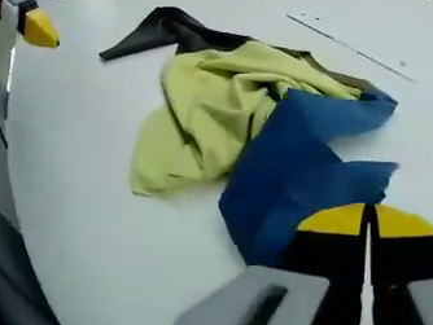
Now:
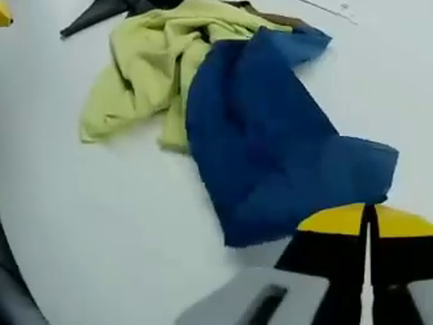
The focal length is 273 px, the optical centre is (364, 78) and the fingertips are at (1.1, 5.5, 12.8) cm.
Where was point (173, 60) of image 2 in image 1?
[246, 121]
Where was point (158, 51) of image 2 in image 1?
[228, 108]
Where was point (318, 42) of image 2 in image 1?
[386, 107]
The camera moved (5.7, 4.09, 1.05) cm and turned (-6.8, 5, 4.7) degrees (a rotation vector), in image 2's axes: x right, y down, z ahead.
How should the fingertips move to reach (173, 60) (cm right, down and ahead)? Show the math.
Match in image 1: (246, 121)
Lens distortion: too large to triangulate
Depth by eye ≈ 21.7 cm
Right of the camera ≈ -18.5 cm
Down from the camera ≈ -1.8 cm
From the fingertips = (right, down, depth) - fingertips = (-18.5, -1.8, 21.7) - (1.1, 5.5, 12.8) = (-19.6, -7.3, 8.9) cm
If I closed now, would that point be between the fingertips? no
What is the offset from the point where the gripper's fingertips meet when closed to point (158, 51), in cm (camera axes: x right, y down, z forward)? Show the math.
Match in image 1: (228, 108)
Lens distortion: too large to triangulate
Depth by eye ≈ 22.0 cm
Right of the camera ≈ -20.9 cm
Down from the camera ≈ -2.8 cm
From the fingertips = (right, down, depth) - fingertips = (-20.9, -2.8, 22.0) - (1.1, 5.5, 12.8) = (-22.0, -8.3, 9.2) cm
If I closed now, would that point be between the fingertips? no
